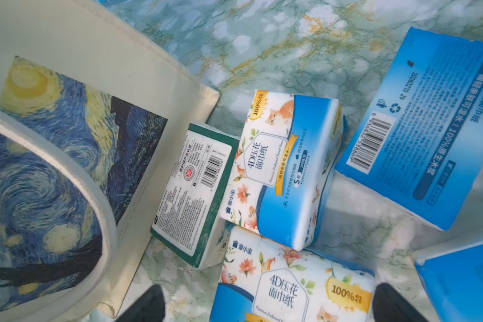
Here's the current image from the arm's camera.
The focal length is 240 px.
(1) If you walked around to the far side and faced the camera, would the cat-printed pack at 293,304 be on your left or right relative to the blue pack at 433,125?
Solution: right
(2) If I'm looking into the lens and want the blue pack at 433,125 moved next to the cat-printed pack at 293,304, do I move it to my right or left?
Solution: right
